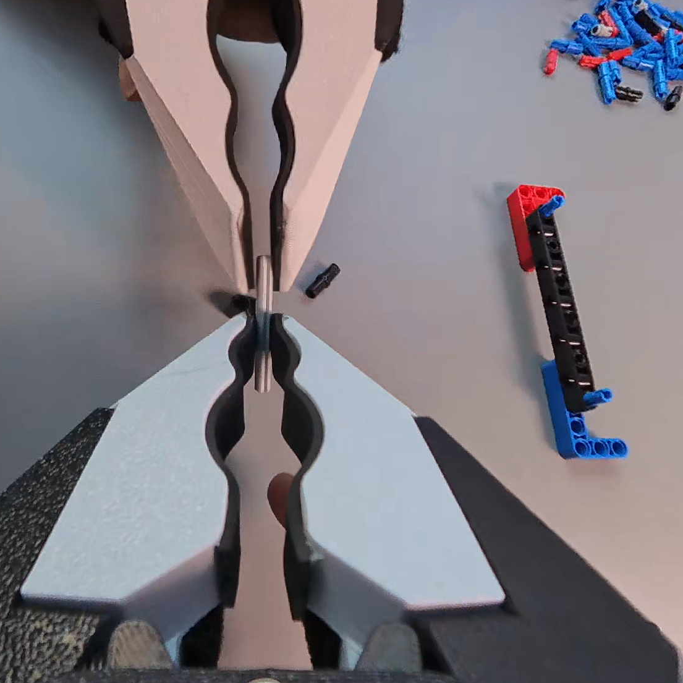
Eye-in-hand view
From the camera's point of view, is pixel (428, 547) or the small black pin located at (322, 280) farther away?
small black pin located at (322, 280)
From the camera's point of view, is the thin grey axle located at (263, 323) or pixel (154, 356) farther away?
pixel (154, 356)
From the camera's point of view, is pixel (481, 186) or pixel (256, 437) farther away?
pixel (481, 186)
